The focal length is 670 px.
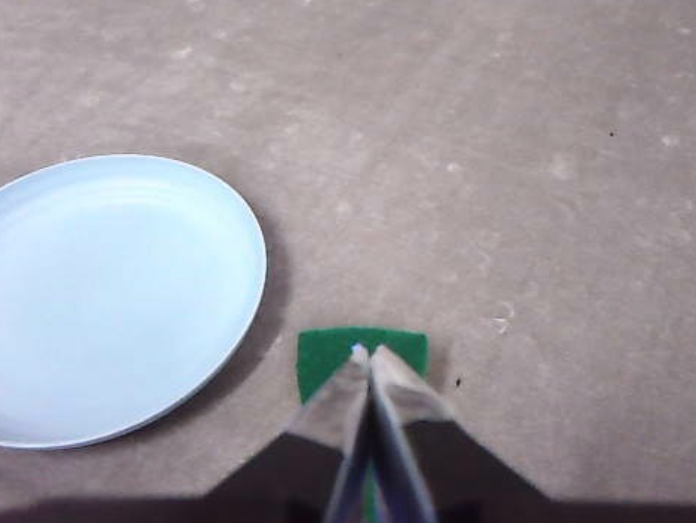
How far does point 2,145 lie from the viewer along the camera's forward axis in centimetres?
48.9

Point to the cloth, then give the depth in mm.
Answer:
(323,356), 338 mm

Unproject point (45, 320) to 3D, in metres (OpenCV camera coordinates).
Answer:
(-0.173, 0.034, 0.391)

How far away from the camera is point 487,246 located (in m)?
0.420

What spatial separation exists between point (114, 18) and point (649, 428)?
0.527m

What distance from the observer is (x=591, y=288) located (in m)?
0.398

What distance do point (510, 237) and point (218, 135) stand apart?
225mm

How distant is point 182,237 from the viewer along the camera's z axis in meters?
0.424

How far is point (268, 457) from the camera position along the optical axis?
0.090 metres

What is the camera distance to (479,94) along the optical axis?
20.23 inches

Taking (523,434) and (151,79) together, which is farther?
(151,79)

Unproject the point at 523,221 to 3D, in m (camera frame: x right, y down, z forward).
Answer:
(0.115, -0.026, 0.432)

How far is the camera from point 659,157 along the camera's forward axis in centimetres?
46.4

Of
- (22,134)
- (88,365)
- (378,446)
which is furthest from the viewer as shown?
(22,134)

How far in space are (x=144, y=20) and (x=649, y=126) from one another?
427 mm

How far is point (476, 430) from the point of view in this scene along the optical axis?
34.7 cm

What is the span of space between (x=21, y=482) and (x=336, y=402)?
0.295 metres

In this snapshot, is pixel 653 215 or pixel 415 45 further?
pixel 415 45
